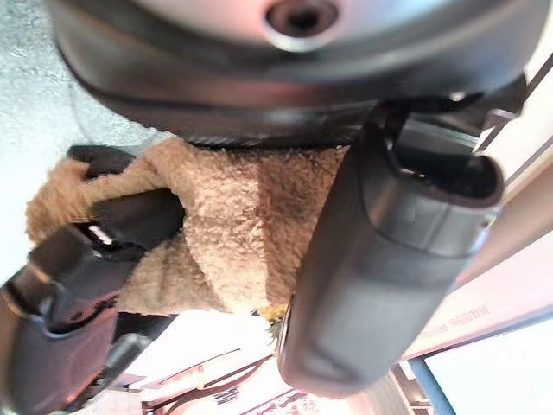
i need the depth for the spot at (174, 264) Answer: 10.3 cm
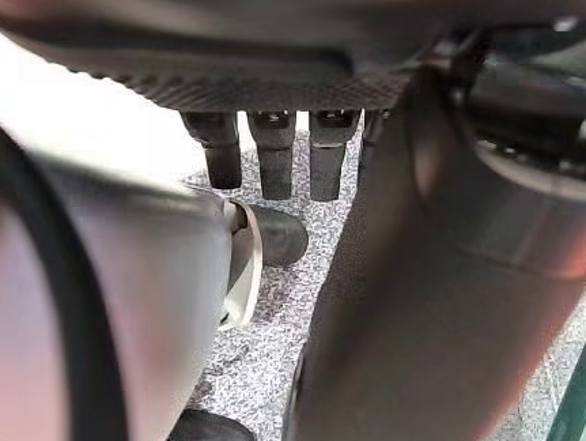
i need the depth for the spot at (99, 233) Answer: 9.8 cm
